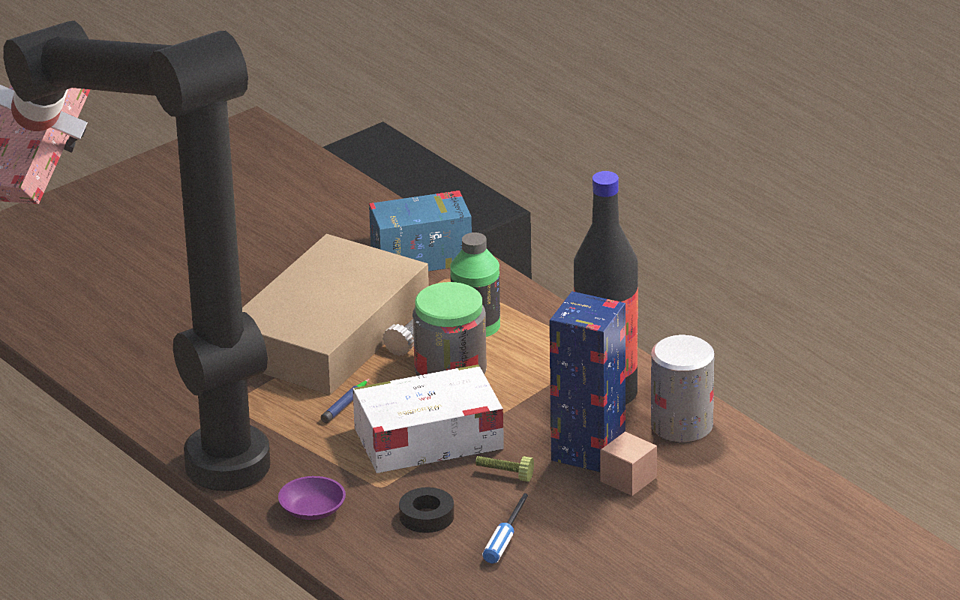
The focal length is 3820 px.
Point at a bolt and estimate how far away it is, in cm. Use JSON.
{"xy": [399, 338], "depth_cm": 468.5}
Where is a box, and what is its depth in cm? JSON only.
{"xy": [586, 378], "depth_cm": 442.1}
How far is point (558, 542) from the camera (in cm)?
437.1
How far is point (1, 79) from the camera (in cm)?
720.9
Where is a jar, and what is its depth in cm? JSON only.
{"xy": [448, 328], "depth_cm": 458.7}
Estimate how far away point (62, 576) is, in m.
5.894
